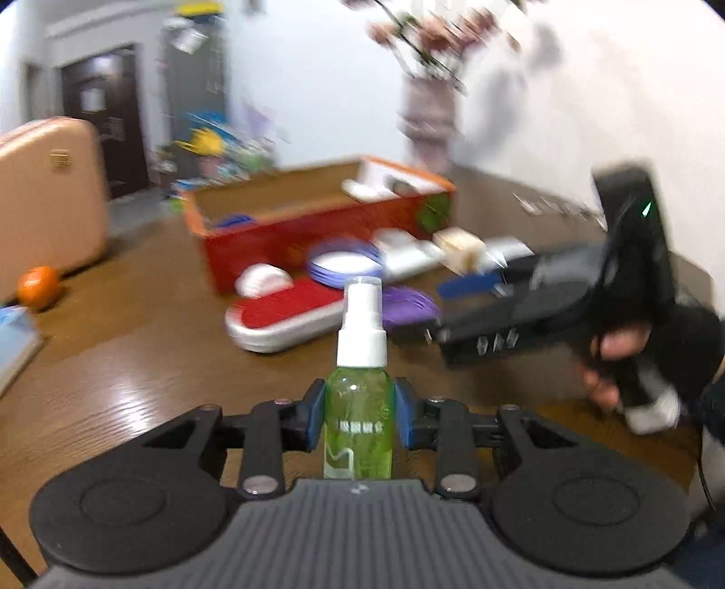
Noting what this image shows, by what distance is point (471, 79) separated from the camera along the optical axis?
0.745 metres

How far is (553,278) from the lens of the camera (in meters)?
0.176

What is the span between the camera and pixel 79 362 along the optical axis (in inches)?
9.69

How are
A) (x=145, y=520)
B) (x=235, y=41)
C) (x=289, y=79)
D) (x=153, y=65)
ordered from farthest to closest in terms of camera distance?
1. (x=153, y=65)
2. (x=235, y=41)
3. (x=289, y=79)
4. (x=145, y=520)

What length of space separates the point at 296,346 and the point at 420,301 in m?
0.111

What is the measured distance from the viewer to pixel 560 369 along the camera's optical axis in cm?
24.1

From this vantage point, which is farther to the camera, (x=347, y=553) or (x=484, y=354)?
(x=484, y=354)

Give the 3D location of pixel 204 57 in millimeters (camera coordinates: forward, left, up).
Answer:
(2120, 1346, 2107)

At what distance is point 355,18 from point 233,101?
6.074ft

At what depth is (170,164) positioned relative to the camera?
324.3cm

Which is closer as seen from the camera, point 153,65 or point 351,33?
point 351,33

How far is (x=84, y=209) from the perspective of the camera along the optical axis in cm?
36.2

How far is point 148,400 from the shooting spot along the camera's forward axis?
0.719 ft

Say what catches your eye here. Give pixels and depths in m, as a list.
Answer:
- green spray bottle (359, 408): 0.120 m
- purple cap (408, 305): 0.282 m

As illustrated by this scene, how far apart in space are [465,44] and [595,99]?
31.0 cm

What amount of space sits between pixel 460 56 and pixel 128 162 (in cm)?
455.9

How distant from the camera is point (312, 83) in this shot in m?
1.411

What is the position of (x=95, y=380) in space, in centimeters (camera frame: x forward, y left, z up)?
(23.0, 23.8, -7.1)
